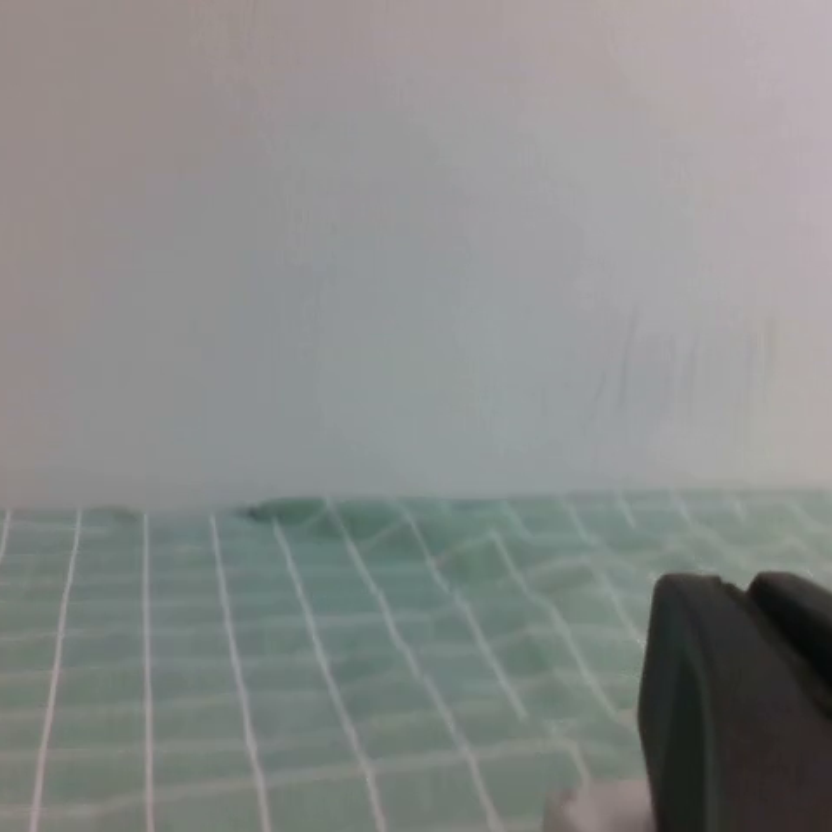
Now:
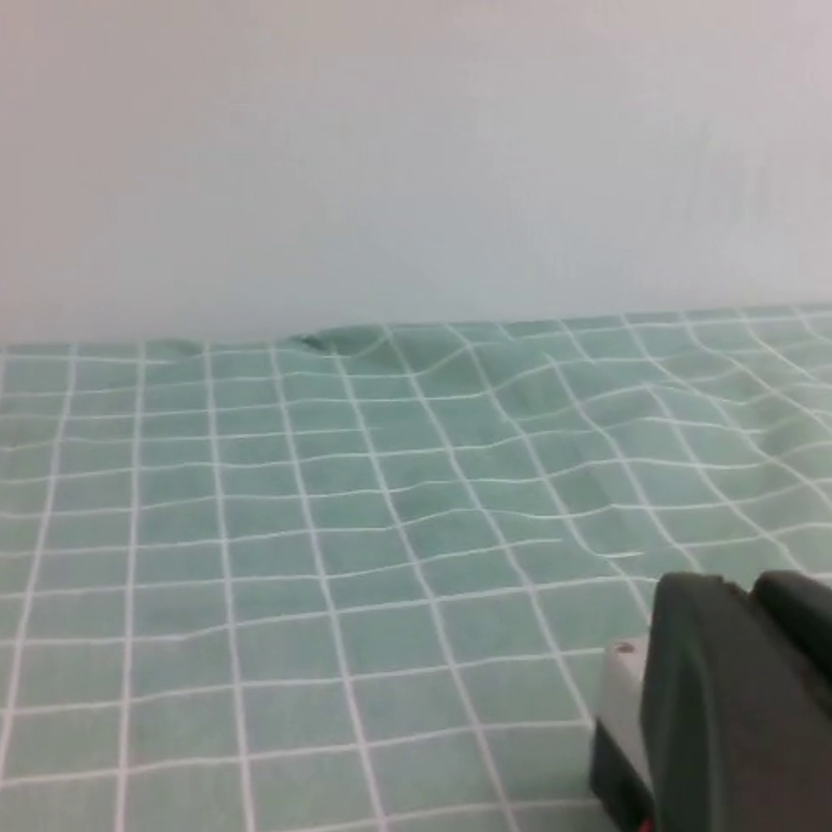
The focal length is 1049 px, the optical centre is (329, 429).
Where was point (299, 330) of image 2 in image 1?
[240, 500]
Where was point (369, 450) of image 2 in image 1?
[306, 618]
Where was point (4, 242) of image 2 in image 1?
out of view
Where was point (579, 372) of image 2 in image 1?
[519, 544]
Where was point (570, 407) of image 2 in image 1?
[510, 577]
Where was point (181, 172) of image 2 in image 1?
[127, 342]
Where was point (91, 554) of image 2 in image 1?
[4, 719]
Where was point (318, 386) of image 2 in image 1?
[257, 555]
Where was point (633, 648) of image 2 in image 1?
[575, 797]
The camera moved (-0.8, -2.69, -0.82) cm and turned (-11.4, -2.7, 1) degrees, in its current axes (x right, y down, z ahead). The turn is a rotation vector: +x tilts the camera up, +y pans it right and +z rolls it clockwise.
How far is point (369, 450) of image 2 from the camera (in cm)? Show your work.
Match in image 1: (306, 618)
Lens distortion: small
Without the rotation = (306, 618) rotated by (11.4, 2.7, -1) degrees = (357, 407)
Disparity in y = 407 - 450 = -43 px
Pixels from centre = 407 - 429 = -22 px
Depth = (focal length · move down - pixels from centre · move ahead) / disparity = (1049 · (-2.69) - (-22) · (-0.82)) / (-43) = (-2821.81 - 18.04) / (-43) = -2839.85 / (-43) = 66.0 cm
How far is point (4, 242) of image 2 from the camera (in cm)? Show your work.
Match in image 1: out of view, so can't triangulate
Depth by eye ≈ 74.4 cm
